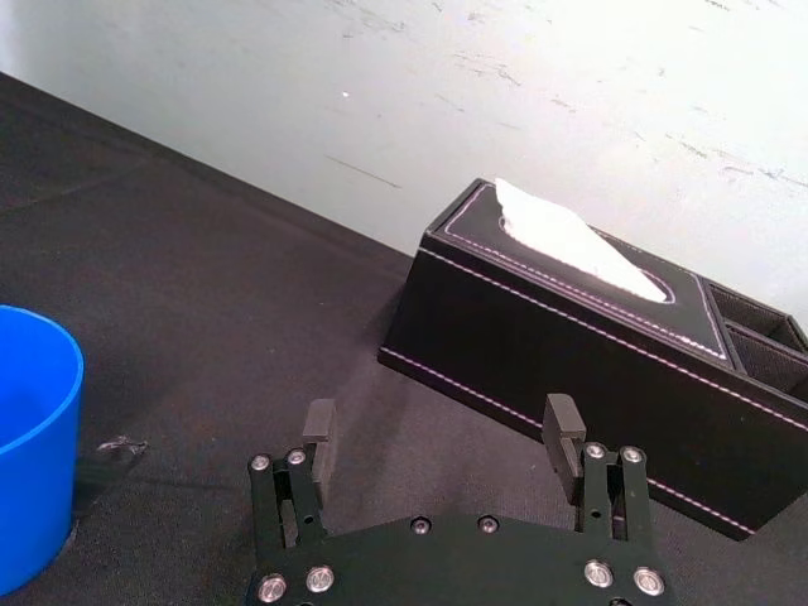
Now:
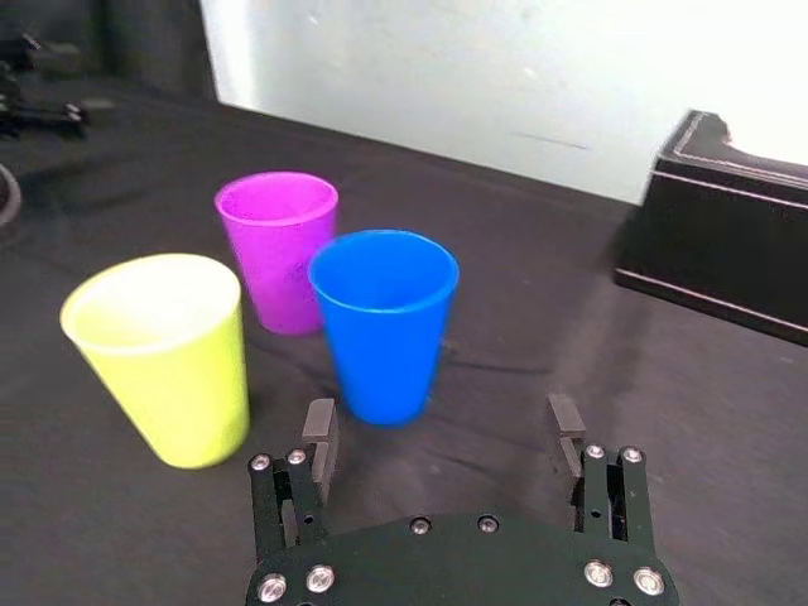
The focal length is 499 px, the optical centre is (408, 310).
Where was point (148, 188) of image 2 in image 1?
out of view
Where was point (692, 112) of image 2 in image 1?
[478, 181]
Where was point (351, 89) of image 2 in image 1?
[146, 65]
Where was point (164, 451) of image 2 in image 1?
out of view
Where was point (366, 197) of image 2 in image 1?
[97, 211]
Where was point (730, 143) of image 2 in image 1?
[502, 225]
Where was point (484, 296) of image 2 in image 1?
[210, 369]
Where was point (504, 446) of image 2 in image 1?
out of view
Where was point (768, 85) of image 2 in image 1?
[557, 160]
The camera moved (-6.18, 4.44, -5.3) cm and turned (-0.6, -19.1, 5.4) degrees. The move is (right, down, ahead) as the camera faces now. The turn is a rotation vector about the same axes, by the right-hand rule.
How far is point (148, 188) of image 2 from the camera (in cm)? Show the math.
Match in image 1: out of view, so can't triangulate
Estimated depth: about 46.0 cm
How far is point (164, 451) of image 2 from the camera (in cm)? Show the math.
Match in image 1: out of view, so can't triangulate
Estimated depth: about 21.7 cm
